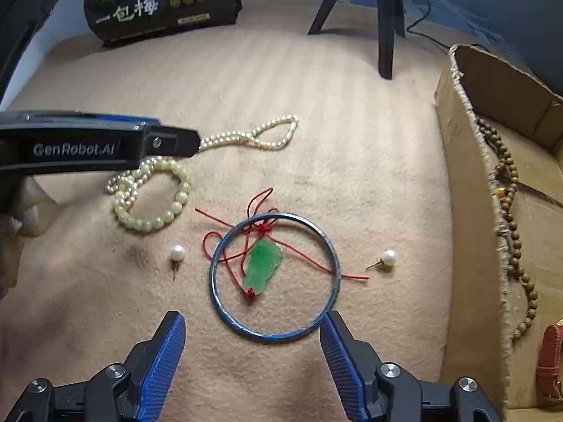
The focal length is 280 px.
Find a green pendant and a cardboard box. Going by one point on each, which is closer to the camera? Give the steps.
Green pendant: at (267, 254), depth ≈ 15.1 cm
Cardboard box: at (481, 305), depth ≈ 8.4 cm
Depths: 8.4 < 15.1
Closer to the camera: cardboard box
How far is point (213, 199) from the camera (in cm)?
17.4
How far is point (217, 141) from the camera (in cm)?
19.4
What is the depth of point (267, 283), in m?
0.146
